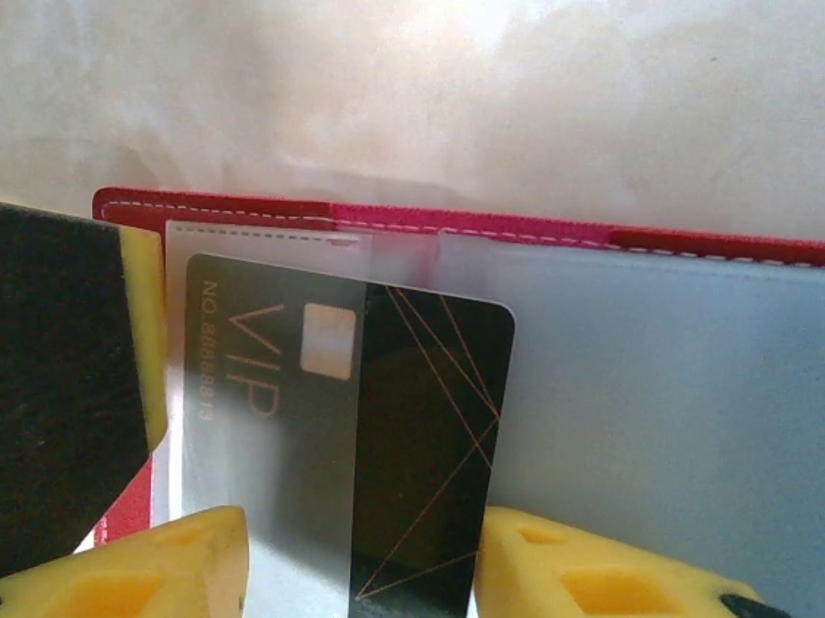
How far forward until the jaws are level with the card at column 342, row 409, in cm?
0.9

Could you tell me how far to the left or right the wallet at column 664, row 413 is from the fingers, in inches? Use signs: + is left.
-1.6

